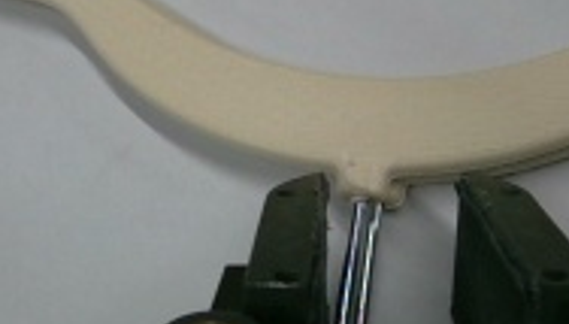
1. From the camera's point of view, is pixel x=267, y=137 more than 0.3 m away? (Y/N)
N
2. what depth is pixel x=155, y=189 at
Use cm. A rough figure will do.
about 12 cm
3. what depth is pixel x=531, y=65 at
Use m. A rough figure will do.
about 0.12 m
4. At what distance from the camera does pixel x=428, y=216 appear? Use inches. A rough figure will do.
about 4 in
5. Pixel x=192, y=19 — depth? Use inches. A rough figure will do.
about 6 in
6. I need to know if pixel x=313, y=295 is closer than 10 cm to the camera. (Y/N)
Y
